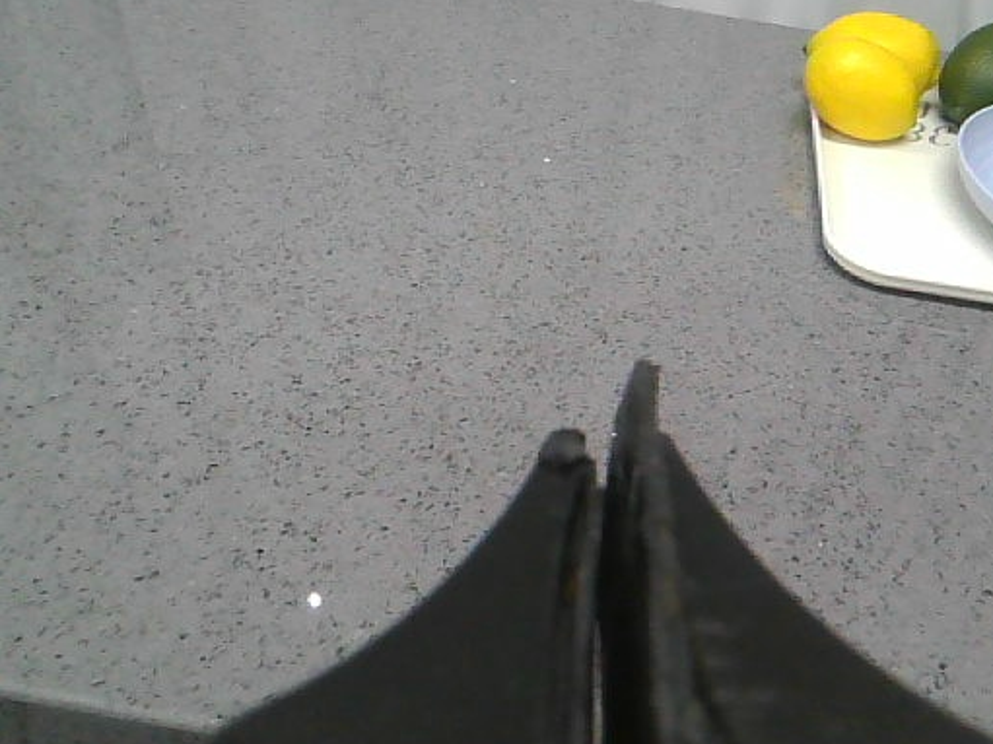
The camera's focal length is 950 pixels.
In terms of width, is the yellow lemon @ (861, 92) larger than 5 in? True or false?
False
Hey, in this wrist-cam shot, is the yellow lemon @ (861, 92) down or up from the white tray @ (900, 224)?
Up
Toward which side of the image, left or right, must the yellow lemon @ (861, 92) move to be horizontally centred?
Left
